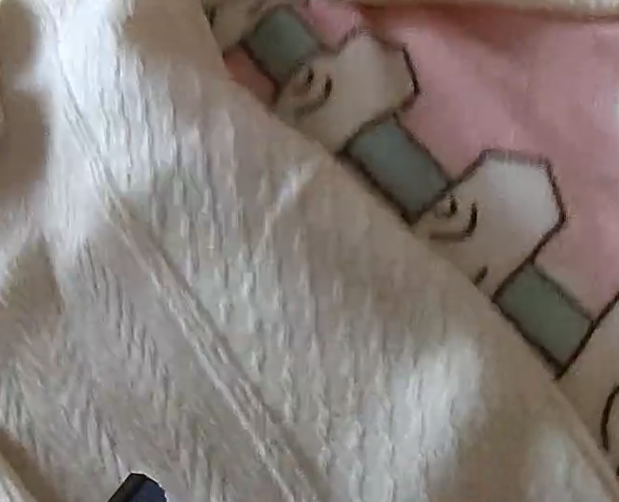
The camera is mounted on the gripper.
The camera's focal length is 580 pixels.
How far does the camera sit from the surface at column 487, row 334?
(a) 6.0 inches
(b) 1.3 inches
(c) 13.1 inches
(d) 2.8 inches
a

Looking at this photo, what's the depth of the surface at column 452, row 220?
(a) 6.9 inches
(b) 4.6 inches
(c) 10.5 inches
a

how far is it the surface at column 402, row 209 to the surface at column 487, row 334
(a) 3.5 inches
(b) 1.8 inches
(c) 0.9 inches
b

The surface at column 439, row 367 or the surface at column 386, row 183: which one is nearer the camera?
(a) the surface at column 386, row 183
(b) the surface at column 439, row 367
b

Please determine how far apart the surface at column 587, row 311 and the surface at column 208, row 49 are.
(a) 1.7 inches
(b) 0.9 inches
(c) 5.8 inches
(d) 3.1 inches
c

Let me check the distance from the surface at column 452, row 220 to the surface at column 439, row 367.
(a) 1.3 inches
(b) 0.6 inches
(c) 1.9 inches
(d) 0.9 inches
c

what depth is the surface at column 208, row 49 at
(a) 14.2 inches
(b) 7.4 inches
b

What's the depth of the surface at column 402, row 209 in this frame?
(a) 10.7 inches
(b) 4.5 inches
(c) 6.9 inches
c

